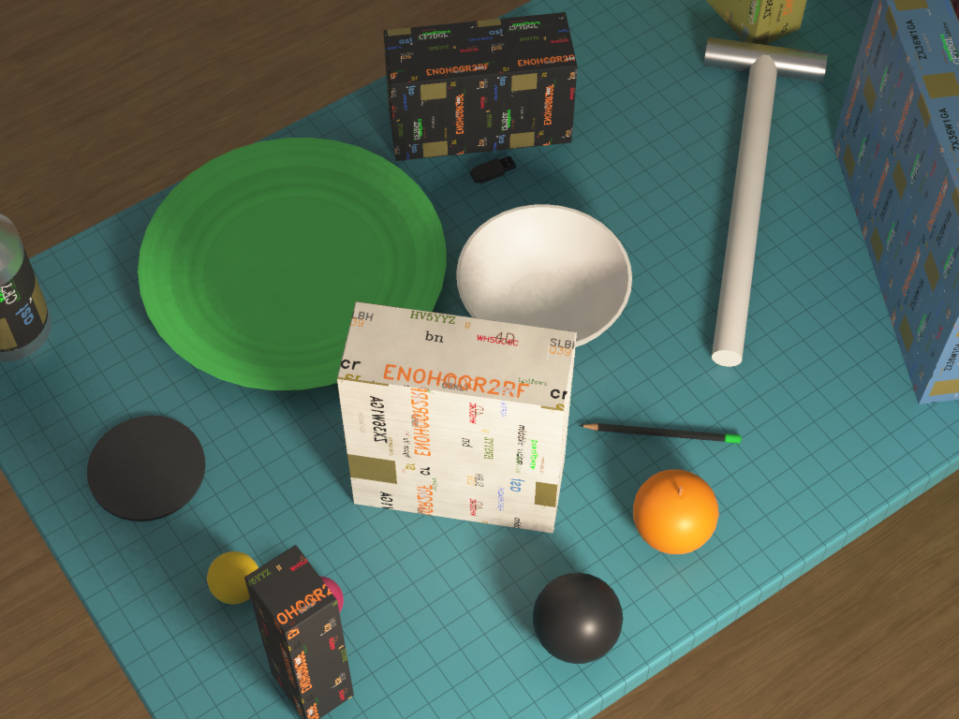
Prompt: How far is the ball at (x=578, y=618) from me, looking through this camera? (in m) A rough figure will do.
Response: 1.2

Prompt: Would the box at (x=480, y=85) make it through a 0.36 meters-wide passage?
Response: Yep.

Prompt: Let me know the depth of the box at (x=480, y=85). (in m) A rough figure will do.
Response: 1.4

